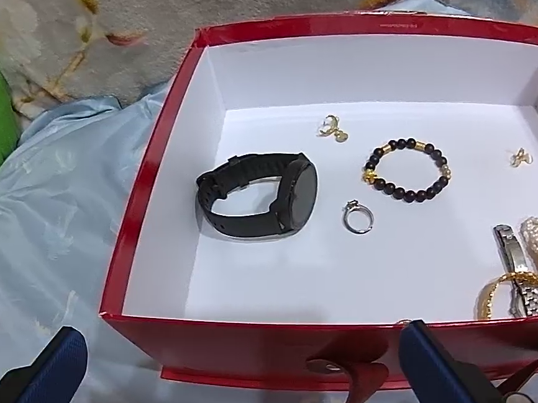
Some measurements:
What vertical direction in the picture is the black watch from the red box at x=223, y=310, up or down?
up
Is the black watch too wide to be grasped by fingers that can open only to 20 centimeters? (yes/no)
no
